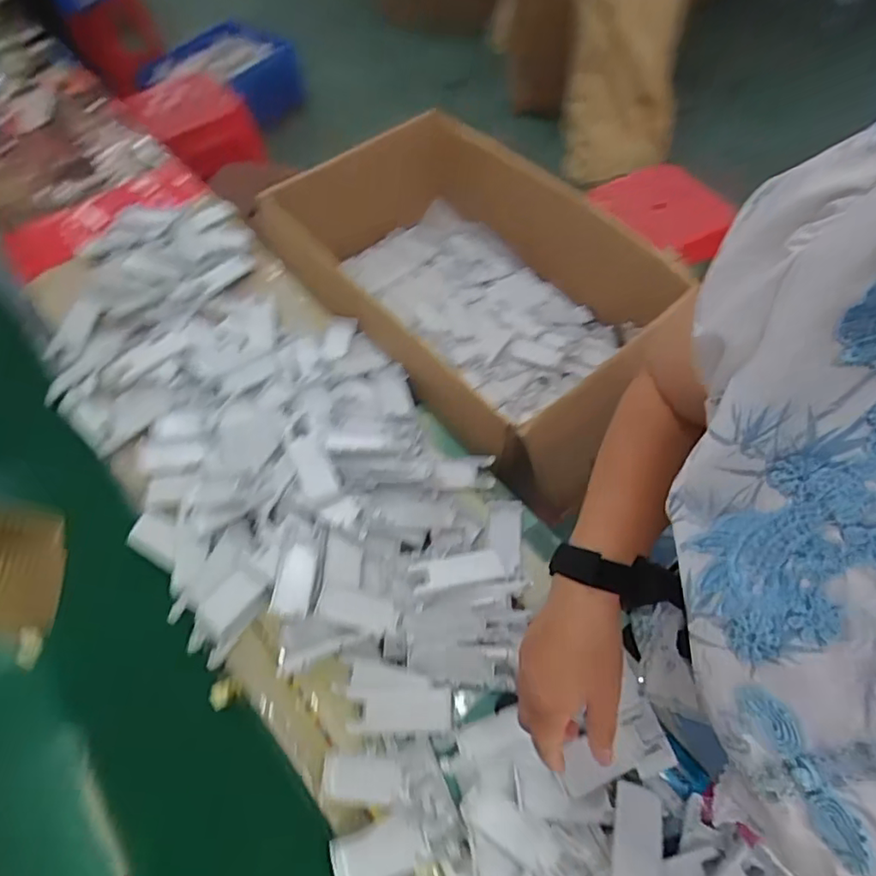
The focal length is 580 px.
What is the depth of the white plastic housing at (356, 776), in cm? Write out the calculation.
Endpoints: (322, 778), (400, 781)
True span ≈ 7.3 cm
Apparent span = √((400 − 322)² + (781 − 778)²) = 78 px
Distance from the camera = focal length × true span / apparent span = 580 × 7.3 / 78 = 54.3 cm
